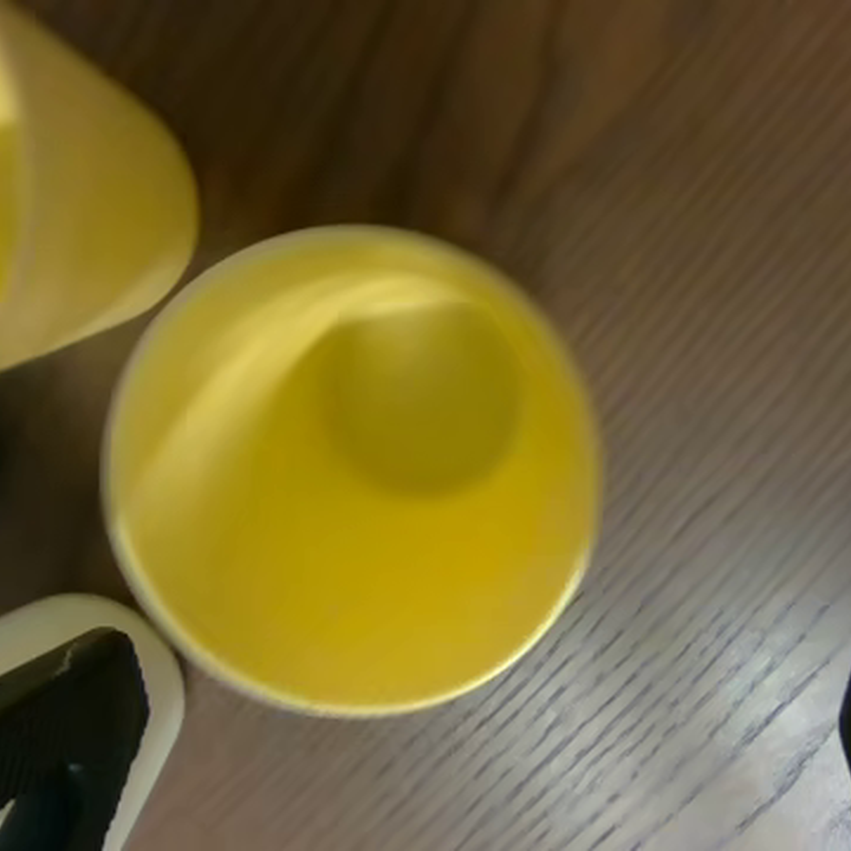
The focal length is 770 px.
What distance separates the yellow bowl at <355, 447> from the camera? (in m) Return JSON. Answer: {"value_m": 0.200}
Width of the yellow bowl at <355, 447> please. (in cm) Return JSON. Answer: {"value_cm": 7.6}
